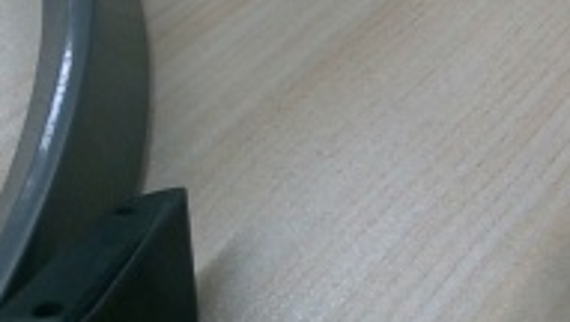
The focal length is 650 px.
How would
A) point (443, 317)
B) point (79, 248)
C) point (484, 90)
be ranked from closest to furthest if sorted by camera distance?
point (79, 248) → point (443, 317) → point (484, 90)

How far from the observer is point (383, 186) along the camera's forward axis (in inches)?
4.57

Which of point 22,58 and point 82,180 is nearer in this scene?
point 82,180

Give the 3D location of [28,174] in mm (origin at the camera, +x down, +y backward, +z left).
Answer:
(2, -101, 37)

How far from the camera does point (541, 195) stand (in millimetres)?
111

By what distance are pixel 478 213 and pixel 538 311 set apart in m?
0.020

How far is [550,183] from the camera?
0.369 ft

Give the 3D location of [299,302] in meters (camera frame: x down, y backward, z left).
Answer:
(0.023, -0.107, -0.003)

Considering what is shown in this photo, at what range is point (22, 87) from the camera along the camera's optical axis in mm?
137

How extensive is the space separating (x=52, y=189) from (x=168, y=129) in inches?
1.29

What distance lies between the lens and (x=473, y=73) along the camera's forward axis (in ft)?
0.416

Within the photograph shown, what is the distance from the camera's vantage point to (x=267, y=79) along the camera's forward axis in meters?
0.132

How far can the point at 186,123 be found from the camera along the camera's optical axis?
0.128 m

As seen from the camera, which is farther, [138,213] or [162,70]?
[162,70]

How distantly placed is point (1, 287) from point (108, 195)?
0.097 feet

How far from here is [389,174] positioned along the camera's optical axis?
0.384 feet

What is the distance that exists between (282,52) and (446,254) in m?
0.054

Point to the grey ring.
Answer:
(76, 81)
